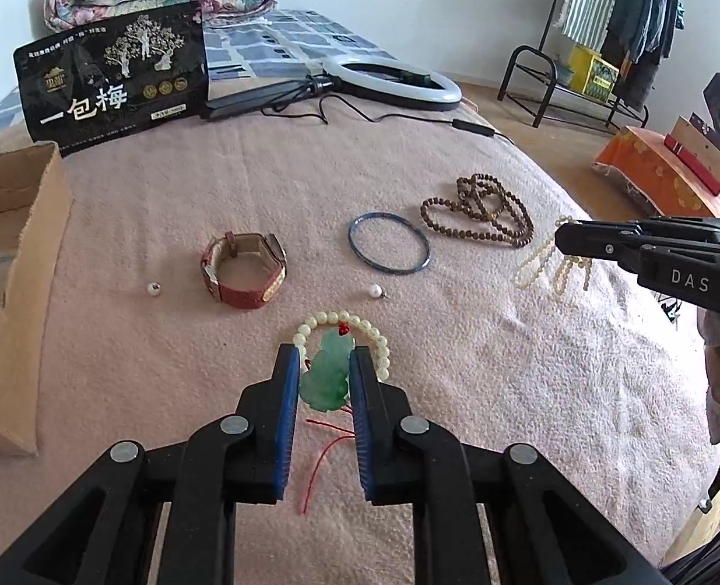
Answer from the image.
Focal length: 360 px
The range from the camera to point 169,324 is twenty-one centimetres.
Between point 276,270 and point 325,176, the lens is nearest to point 276,270.
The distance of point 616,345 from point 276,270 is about thirty-one centimetres.
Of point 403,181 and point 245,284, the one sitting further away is point 403,181.
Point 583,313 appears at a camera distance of twenty-nine centimetres.
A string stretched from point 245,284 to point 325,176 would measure fifteen centimetres.
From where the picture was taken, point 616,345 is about twenty-seven centimetres away.
